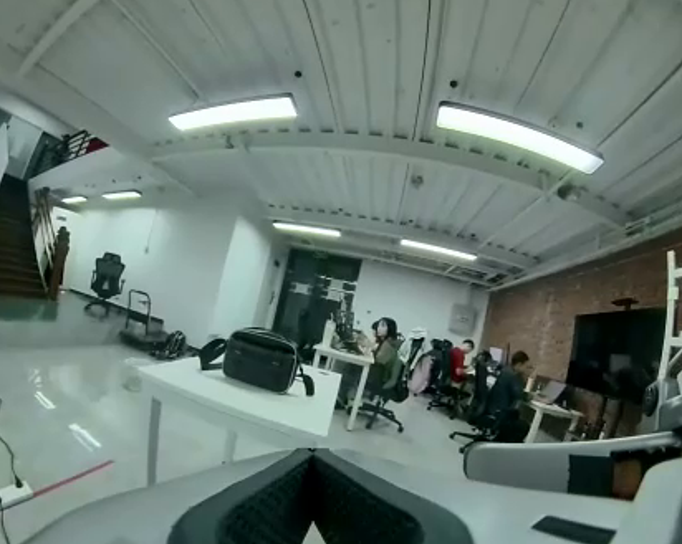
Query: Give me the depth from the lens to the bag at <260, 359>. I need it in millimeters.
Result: That's 707 mm.
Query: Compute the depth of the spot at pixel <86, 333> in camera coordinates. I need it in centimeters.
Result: It's about 226.8 cm away.
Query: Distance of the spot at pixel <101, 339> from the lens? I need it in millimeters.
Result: That's 2322 mm.
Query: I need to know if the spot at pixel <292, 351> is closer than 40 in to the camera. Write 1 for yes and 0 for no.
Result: 1
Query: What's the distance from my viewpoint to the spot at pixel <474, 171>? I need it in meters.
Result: It's 2.165 m away.
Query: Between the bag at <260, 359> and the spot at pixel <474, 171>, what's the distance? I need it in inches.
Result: 93.8 in
